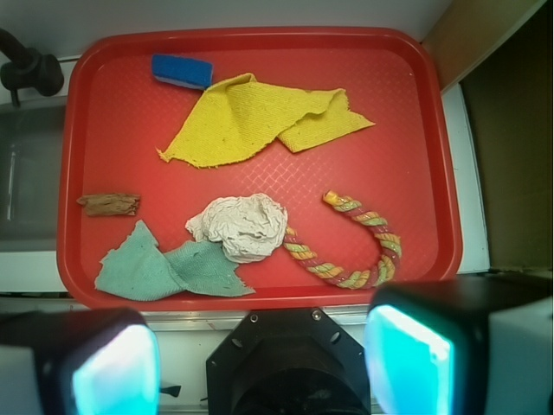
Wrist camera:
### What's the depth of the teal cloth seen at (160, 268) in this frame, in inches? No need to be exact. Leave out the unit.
10

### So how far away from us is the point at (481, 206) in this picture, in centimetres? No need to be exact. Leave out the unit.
30

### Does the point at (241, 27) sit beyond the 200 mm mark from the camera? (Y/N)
Y

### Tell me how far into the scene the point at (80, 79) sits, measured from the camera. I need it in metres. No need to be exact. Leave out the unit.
0.30

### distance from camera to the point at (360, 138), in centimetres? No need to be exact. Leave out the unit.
30

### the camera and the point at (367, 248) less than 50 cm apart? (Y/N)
Y

